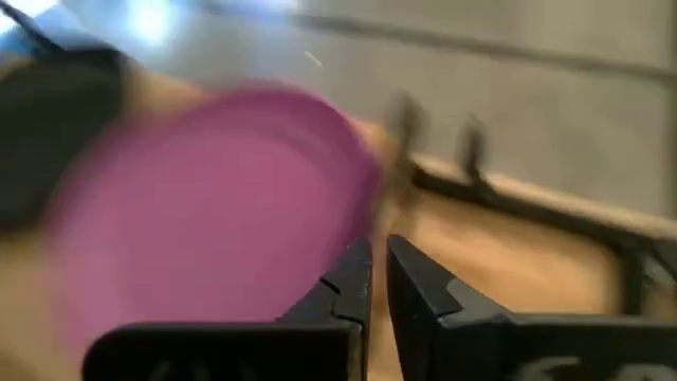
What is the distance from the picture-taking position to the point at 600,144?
138.3 centimetres

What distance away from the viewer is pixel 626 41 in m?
1.63

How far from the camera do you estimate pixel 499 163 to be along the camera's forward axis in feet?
4.54

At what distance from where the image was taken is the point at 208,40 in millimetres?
1981

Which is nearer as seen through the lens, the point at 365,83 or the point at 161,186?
the point at 161,186

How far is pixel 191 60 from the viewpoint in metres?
1.90

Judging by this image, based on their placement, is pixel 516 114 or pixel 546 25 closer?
pixel 516 114

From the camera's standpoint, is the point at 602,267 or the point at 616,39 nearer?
the point at 602,267

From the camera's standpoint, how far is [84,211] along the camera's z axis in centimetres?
19.9

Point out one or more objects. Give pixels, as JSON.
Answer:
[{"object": "purple plate", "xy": [201, 212]}]

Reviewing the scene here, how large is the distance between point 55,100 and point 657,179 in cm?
174.7

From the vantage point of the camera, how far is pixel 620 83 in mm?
1525

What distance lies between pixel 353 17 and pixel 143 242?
2005mm

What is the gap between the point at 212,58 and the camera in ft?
6.22

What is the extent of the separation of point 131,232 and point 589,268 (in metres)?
0.38

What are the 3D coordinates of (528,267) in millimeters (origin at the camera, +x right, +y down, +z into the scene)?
(176, 73, 327)

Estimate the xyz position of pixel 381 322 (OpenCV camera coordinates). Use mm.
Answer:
(32, 116, 303)

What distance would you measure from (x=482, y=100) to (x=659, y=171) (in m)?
0.72
